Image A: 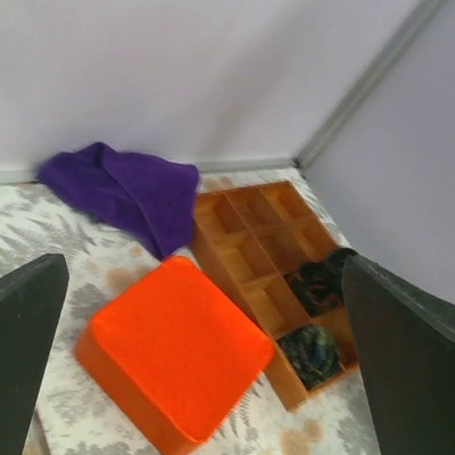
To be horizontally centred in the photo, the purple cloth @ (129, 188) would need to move right.
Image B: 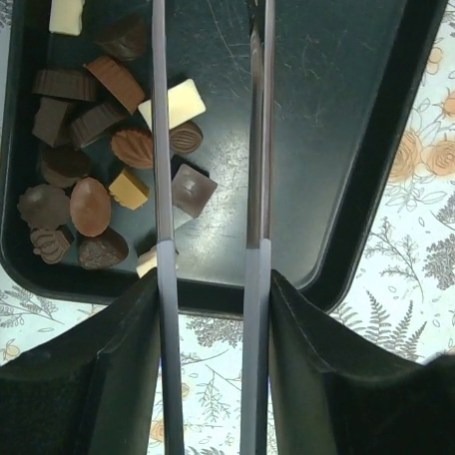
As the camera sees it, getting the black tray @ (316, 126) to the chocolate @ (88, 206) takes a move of 0.147 meters to the left, 0.055 meters down and 0.026 meters back.
